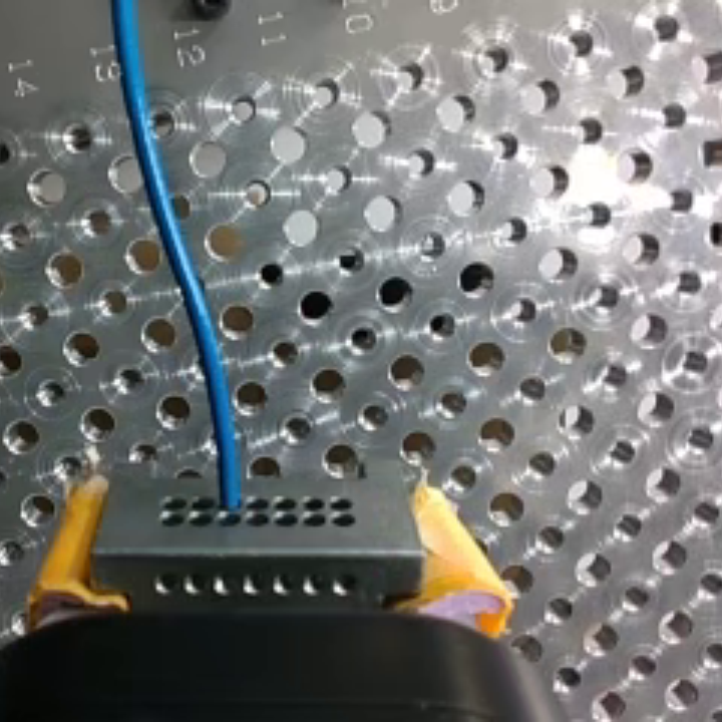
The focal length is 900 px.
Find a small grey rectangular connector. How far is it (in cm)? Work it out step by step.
Position in the image: (317, 546)
Opposite edges: (97, 539), (415, 534)
Size in the image = sqrt((415 - 97)^2 + (539 - 534)^2) = 318 px
Physical size: about 4.0 cm
Depth = focal length * physical size / size in the image = 900 * 4.0 / 318 = 11.3 cm
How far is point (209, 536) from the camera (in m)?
0.113
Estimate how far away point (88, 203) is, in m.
0.221
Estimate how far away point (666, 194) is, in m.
0.219
